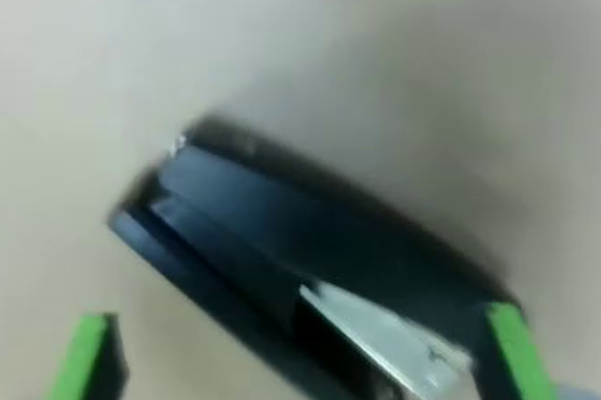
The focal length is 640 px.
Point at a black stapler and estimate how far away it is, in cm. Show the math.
Location: (354, 301)
Edges: (253, 349), (368, 195)
Apparent size = sqrt((368 - 253)^2 + (349 - 195)^2) = 192 px
Physical size ≈ 5.6 cm
Distance = focal length * physical size / apparent size = 640 * 5.6 / 192 = 18.7 cm
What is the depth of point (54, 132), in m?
0.18
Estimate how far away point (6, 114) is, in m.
0.18
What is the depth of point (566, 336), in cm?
19.7
